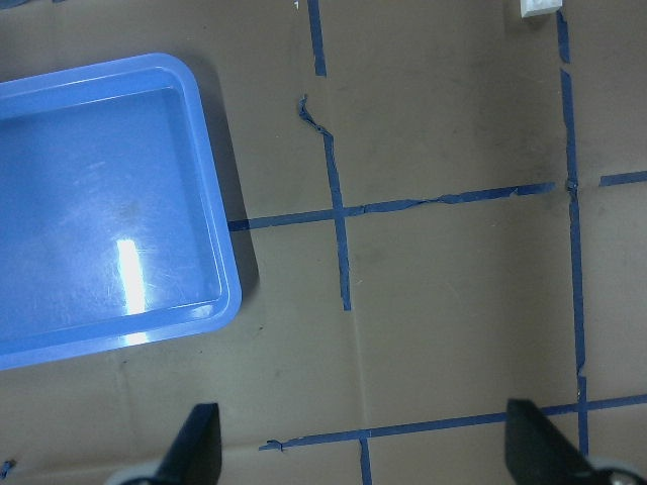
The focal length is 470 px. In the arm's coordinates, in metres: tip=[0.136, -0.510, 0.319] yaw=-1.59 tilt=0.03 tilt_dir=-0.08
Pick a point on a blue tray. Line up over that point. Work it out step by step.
Blue tray: at (117, 258)
Going straight down, the gripper lands at: (338, 278)
Error right in the image ≈ -0.223 m
Error up in the image ≈ 0.025 m
Image right, in the arm's axes = (cos(yaw), sin(yaw)) = (cos(-1.59), sin(-1.59)) = (-0.019, -1.000)
Image up, in the arm's axes = (-sin(yaw), cos(yaw)) = (1.000, -0.019)
Move = error right × image right + error up × image up = -0.223 × (-0.019, -1.000) + 0.025 × (1.000, -0.019) = (0.029, 0.223) m
Goal = tip + move = (0.136, -0.510) + (0.029, 0.223) = (0.165, -0.287) m
Distance to move = √(0.029² + 0.223²) = 0.225 m
Already lined up (within 0.02 m)? 0.225 ≥ 0.02, so no
